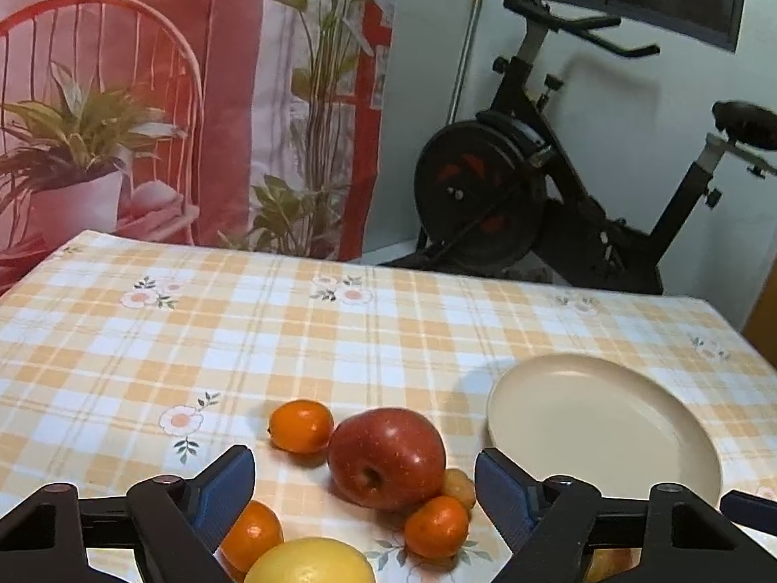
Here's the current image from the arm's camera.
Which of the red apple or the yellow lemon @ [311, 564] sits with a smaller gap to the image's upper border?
The red apple
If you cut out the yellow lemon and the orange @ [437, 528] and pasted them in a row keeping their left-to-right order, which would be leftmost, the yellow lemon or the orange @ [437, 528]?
The yellow lemon
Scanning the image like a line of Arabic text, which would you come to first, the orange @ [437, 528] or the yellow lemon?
The orange
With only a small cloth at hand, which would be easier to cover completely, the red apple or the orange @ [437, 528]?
The orange
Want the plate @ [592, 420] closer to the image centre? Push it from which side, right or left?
Right
